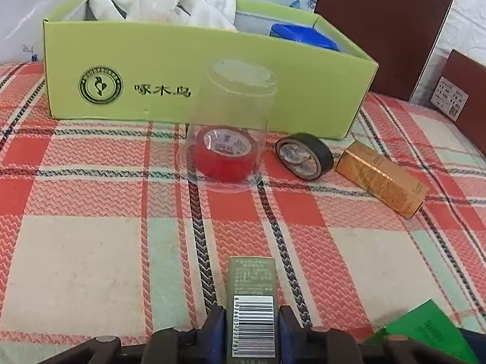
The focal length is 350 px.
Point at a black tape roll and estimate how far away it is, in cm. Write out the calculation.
Pixel: (302, 154)
Edges: (291, 135), (320, 176)
Size in the image = √((320 − 291)² + (176 − 135)²) = 50 px
Real size ≈ 4.0 cm
Depth = focal length × real size ÷ size in the image = 350 × 4.0 ÷ 50 = 28.0 cm
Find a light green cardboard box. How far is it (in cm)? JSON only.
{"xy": [166, 57], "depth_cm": 23.8}
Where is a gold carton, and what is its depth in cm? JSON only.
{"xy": [383, 180], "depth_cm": 28.0}
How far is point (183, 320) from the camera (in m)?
0.170
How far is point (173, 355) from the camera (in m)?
0.085
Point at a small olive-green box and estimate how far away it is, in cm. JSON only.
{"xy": [252, 315], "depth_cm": 14.0}
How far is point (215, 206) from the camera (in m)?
0.230
